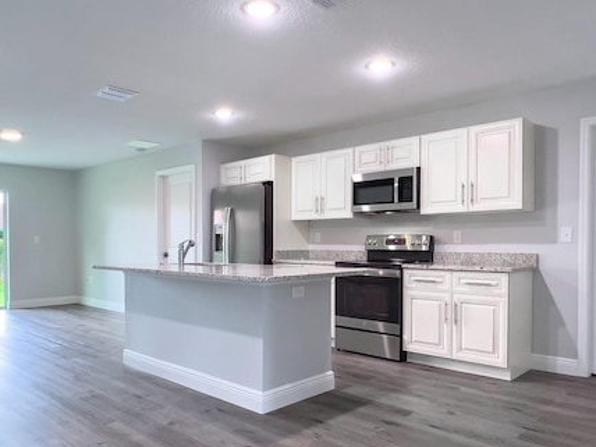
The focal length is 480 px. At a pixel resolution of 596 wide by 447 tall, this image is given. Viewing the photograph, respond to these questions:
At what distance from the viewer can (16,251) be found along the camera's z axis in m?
7.72

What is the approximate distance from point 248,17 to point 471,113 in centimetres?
261

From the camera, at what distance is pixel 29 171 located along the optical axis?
313 inches

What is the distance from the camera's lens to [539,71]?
375 cm

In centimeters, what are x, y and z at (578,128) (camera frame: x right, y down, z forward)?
(226, -75, 404)

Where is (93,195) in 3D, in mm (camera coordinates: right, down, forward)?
(-3486, -464, 8069)

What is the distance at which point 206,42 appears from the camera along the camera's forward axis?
314 centimetres

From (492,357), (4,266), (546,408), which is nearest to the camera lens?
(546,408)

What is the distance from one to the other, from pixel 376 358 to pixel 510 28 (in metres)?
2.91

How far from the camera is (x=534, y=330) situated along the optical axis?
4.17 meters

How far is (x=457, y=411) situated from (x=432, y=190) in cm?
206

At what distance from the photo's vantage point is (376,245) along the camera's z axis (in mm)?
5028

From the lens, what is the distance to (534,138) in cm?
421

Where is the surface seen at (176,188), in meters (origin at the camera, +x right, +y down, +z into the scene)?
(-1.69, -0.47, 6.60)

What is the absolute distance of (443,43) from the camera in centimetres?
324

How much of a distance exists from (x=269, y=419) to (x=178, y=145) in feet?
14.4

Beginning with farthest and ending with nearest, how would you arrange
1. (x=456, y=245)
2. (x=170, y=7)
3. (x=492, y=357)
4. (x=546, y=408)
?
(x=456, y=245) > (x=492, y=357) > (x=546, y=408) > (x=170, y=7)

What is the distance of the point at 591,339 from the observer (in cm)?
395

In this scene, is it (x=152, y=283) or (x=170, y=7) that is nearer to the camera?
(x=170, y=7)

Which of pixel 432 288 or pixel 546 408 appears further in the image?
pixel 432 288

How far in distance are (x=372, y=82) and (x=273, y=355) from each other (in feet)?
7.54

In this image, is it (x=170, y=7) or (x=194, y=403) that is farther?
(x=194, y=403)

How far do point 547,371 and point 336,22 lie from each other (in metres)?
3.28
